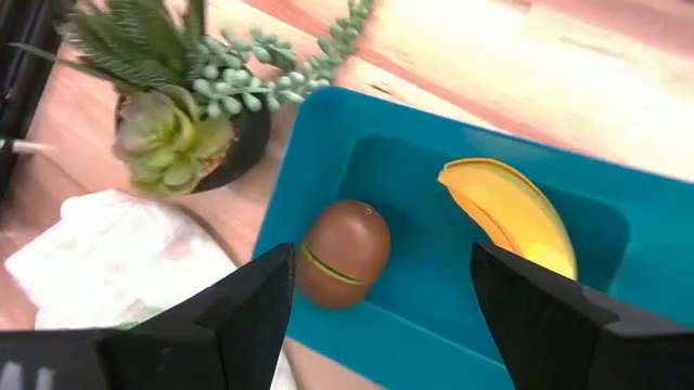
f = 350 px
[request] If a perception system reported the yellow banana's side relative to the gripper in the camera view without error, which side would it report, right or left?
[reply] right
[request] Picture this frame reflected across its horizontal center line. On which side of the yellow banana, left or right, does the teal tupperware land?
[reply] left
